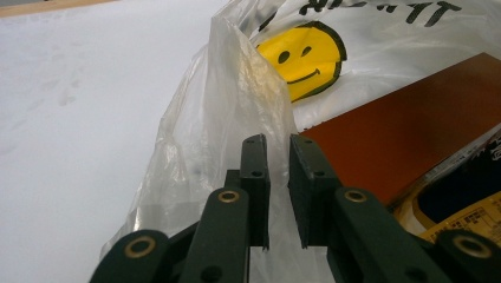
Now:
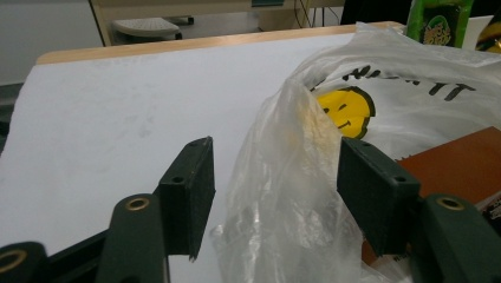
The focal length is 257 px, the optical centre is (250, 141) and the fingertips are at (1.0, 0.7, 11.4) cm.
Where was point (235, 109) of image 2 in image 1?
[182, 62]
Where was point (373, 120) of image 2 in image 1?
[346, 65]
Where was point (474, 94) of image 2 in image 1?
[460, 15]
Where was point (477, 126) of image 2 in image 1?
[464, 55]
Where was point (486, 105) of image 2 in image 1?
[474, 27]
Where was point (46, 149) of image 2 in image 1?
out of view
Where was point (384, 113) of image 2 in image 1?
[357, 54]
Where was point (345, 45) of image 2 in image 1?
out of view
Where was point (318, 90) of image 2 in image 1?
[268, 29]
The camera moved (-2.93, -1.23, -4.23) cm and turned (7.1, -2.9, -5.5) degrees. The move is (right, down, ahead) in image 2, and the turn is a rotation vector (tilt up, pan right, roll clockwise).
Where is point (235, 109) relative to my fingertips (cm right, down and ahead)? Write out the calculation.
Match in image 1: (182, 62)
Lens distortion: small
Without the rotation = (182, 62) rotated by (-7.1, 2.9, 5.5) degrees = (204, 91)
Parallax in x = 204 - 235 = -31 px
Pixels from centre = 204 - 250 = -46 px
Depth = (focal length * move right - pixels from centre * move ahead) / parallax = (257 * (-2.93) - (-46) * (-4.23)) / (-31) = (-753.01 - 194.58) / (-31) = -947.59 / (-31) = 30.6 cm
Right of the camera = (x - centre x) * depth / focal length = (235 - 250) * 30.6 / 257 = -1.8 cm
Down from the camera = (y - centre y) * depth / focal length = (109 - 141) * 30.6 / 257 = -3.8 cm
Offset = (right, down, depth) - fingertips = (-1.8, -3.8, 30.6) - (1.0, 0.7, 11.4) = (-2.8, -4.5, 19.2) cm
If I closed now, would that point be between the fingertips? no
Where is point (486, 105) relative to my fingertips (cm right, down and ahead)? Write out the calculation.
Match in image 1: (474, 27)
Lens distortion: small
Without the rotation = (474, 27) rotated by (-7.1, 2.9, 5.5) degrees = (496, 81)
Parallax in y = 81 - 105 = -24 px
Pixels from centre = 81 - 141 = -60 px
Depth = (focal length * move down - pixels from centre * move ahead) / parallax = (257 * (-1.23) - (-60) * (-4.23)) / (-24) = (-316.11 - 253.8) / (-24) = -569.91 / (-24) = 23.7 cm
Right of the camera ~ 21.9 cm
Down from the camera ~ -3.4 cm
Offset = (right, down, depth) - fingertips = (21.9, -3.4, 23.7) - (1.0, 0.7, 11.4) = (20.9, -4.1, 12.3) cm
If I closed now, would that point be between the fingertips? no
